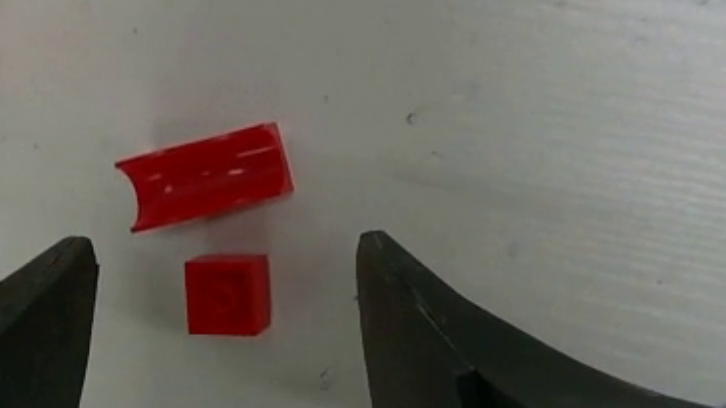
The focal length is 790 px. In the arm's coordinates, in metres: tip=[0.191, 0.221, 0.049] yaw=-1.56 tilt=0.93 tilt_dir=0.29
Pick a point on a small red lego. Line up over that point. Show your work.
Small red lego: pixel (229, 287)
Spot straight below the gripper: (274, 235)
Gap right in the picture ≈ -0.008 m
Gap up in the picture ≈ -0.011 m
Picture right, in the arm's axes = (cos(yaw), sin(yaw)) = (cos(-1.56), sin(-1.56)) = (0.011, -1.000)
Picture up, in the arm's axes = (-sin(yaw), cos(yaw)) = (1.000, 0.011)
Move = gap right × picture right + gap up × picture up = -0.008 × (0.011, -1.000) + (-0.011) × (1.000, 0.011) = (-0.011, 0.008) m
Target = tip + move = (0.191, 0.221) + (-0.011, 0.008) = (0.180, 0.229) m
Distance to move = √((-0.011)² + 0.008²) = 0.014 m
Lined up before moving (within 0.02 m)? 0.014 < 0.02, so yes
